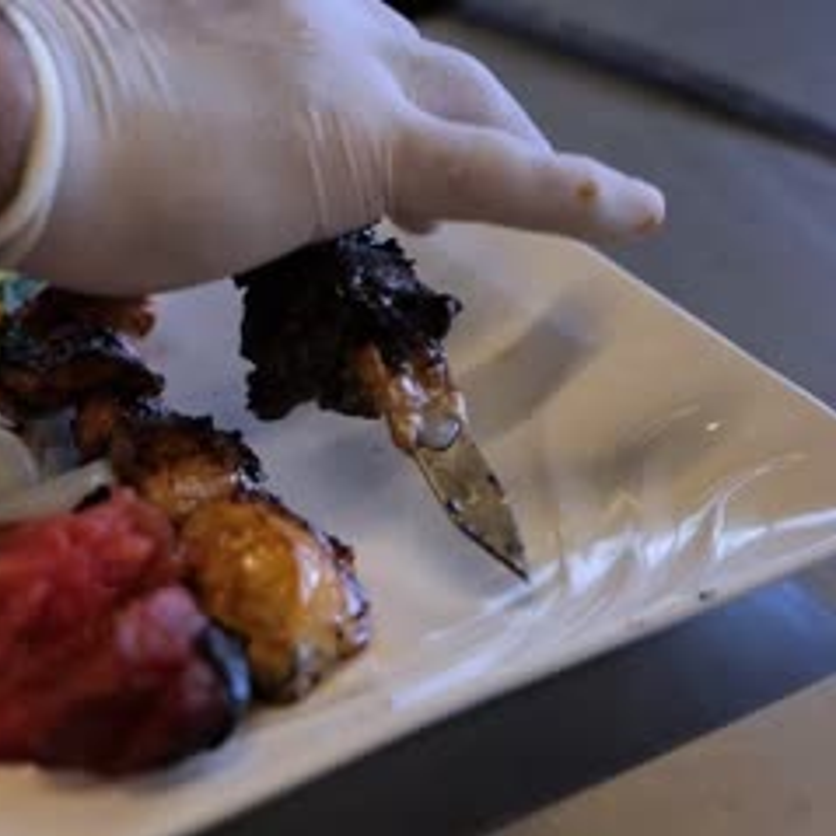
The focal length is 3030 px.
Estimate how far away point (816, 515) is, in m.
0.74
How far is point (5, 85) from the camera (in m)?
0.70
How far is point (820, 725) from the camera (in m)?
0.72
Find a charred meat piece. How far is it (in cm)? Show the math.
Pixel: (341, 327)
Endpoints: (243, 341), (459, 309)
Size in pixels = √((459 - 243)² + (341 - 309)²) = 218 px
Actual size ≈ 5.6 cm
Distance = focal length · actual size / size in pixels = 3030 · 5.6 / 218 = 77.8 cm
